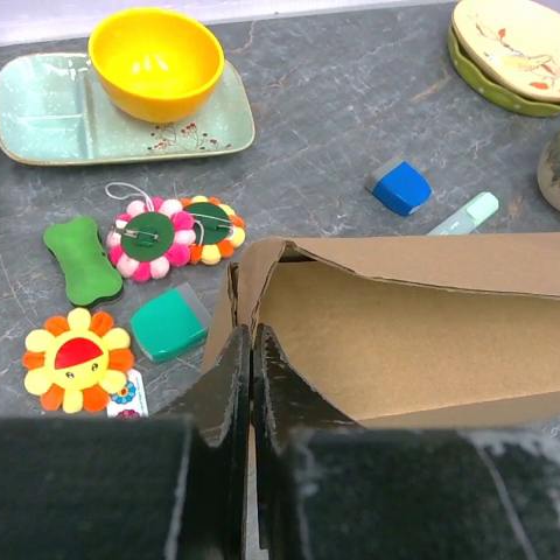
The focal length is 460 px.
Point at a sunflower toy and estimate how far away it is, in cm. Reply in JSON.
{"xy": [77, 361], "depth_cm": 29.8}
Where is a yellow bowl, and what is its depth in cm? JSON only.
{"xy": [156, 61], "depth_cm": 41.5}
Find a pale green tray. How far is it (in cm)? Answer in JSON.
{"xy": [56, 117], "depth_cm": 40.2}
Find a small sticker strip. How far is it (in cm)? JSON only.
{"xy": [128, 401], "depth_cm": 30.9}
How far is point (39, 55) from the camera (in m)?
0.411
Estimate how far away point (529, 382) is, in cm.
16.8
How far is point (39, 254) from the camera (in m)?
0.351
